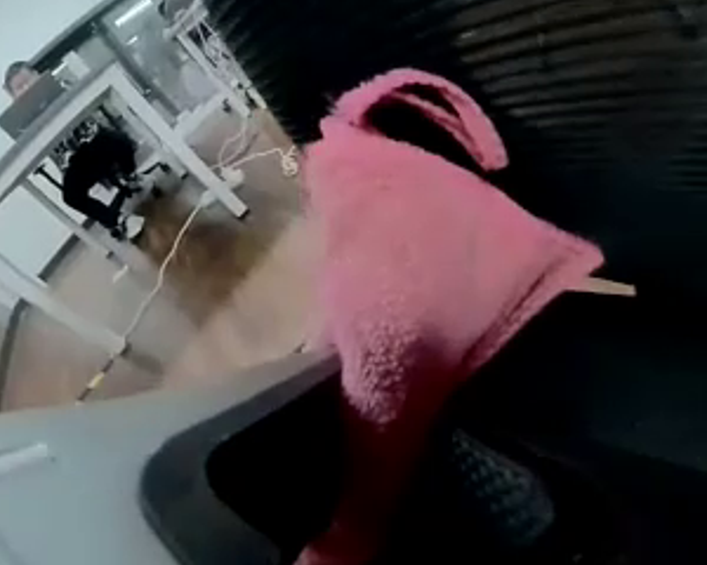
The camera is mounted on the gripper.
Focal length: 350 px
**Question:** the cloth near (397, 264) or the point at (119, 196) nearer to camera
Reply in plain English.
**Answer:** Of the cloth near (397, 264) and the point at (119, 196), the lower depth value goes to the cloth near (397, 264).

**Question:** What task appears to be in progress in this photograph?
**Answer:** A soft fabric item appears to be being picked up or handled.

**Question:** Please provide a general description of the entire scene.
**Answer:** A fuzzy pink cloth with a loop at its top is in the foreground, close to dark, ridged material and a light grey surface. In the tilted background, there are white-framed desks, a black chair and white cables on a brown floor. A person is partly visible behind a screen at the upper left.

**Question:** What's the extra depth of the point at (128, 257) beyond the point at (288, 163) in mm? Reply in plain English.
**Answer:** The depth gap between the point at (288, 163) and the farther point at (128, 257) is 421 millimetres.

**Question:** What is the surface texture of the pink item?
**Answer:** Fuzzy and plush

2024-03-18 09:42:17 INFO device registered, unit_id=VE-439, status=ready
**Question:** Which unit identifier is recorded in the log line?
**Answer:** VE-439

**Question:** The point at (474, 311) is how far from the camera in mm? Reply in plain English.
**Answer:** The z-distance from the camera to the point at (474, 311) is 97 millimetres.

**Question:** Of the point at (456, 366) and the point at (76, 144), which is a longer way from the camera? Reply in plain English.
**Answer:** Ranking the point at (456, 366) and the point at (76, 144) by depth, the farther comes out as the point at (76, 144).

